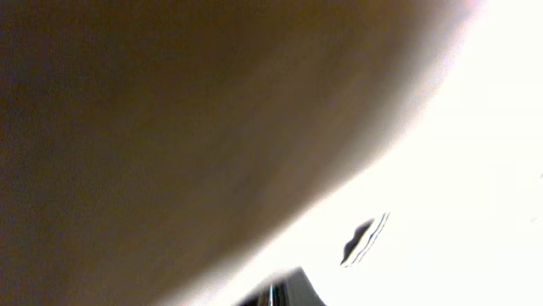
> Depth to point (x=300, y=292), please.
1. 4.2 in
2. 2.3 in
2
